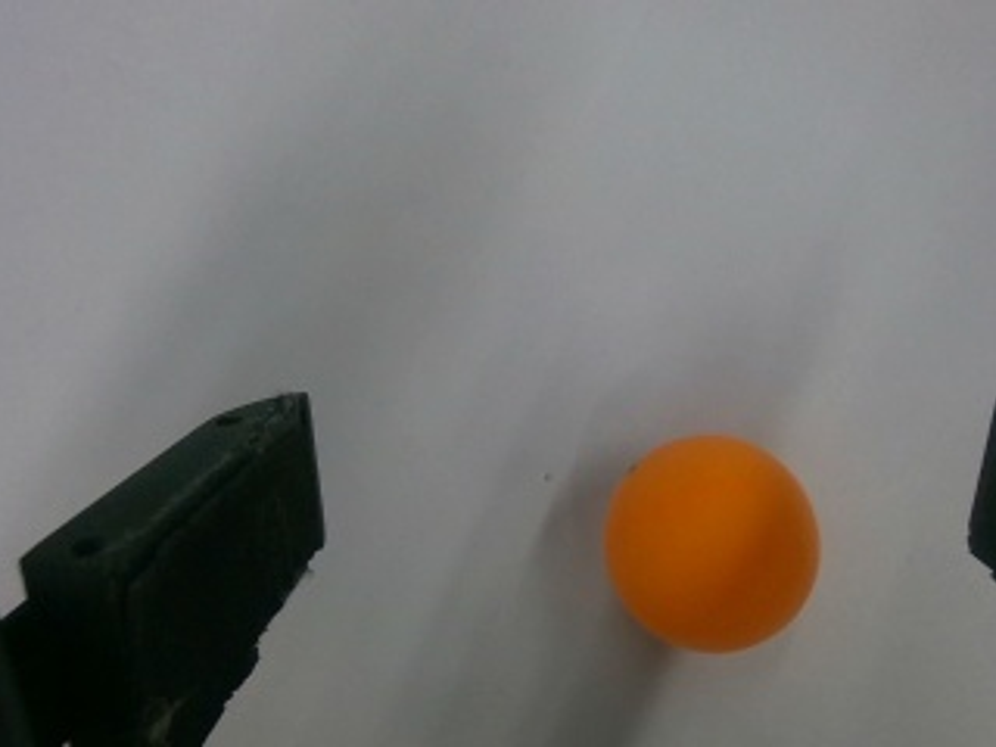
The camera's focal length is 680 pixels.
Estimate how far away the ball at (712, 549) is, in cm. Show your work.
True span ≈ 3.9 cm
Opposite edges: (712, 437), (712, 652)
Span in pixels = 652 - 437 = 215 px
Distance = focal length · true span / span in pixels = 680 · 3.9 / 215 = 12.3 cm
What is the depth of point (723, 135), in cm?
16.8
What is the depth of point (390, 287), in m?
0.164
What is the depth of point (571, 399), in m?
0.159
